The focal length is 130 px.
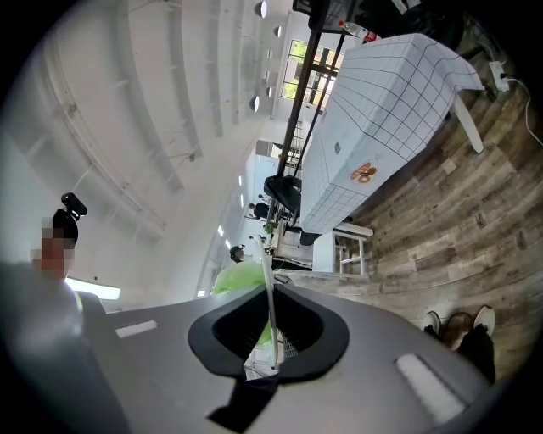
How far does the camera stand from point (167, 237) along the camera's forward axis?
265.4 cm

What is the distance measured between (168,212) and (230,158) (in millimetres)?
2713

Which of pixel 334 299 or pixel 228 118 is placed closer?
pixel 334 299

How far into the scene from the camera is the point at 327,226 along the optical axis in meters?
0.98

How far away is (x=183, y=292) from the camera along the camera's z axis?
2.28m

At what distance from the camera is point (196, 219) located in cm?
307.2

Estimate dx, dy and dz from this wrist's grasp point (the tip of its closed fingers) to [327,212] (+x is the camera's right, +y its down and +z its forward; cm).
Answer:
(38.8, -10.6, 71.8)

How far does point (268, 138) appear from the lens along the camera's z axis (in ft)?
18.49

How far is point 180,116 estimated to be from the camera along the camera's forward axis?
235.0 centimetres

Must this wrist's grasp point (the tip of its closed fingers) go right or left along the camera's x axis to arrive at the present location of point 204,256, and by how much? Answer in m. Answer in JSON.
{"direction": "left", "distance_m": 1.527}

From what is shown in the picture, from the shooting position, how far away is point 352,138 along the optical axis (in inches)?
17.61

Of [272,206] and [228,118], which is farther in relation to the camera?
[228,118]

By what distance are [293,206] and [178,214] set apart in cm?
301.7

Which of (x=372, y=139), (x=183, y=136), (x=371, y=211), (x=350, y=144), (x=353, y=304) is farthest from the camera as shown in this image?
(x=183, y=136)

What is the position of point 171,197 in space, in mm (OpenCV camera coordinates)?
(-2583, -586, 2863)

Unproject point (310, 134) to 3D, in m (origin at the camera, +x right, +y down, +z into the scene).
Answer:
(0.433, -0.923, 1.196)

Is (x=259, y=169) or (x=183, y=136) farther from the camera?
(x=259, y=169)

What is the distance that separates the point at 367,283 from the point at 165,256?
3695 mm

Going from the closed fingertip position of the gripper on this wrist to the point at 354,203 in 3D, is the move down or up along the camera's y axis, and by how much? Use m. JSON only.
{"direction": "up", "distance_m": 0.154}

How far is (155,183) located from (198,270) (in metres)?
2.21

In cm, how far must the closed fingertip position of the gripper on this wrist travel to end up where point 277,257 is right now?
204.4

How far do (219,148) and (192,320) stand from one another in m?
5.28

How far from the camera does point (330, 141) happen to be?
69.8 cm

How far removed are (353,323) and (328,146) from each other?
915 mm

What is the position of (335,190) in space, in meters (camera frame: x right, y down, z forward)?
(0.354, -0.163, 0.648)

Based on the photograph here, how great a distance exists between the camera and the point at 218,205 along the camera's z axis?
133.61 inches

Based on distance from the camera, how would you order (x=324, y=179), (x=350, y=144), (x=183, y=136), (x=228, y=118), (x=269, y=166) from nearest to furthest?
1. (x=350, y=144)
2. (x=324, y=179)
3. (x=183, y=136)
4. (x=228, y=118)
5. (x=269, y=166)
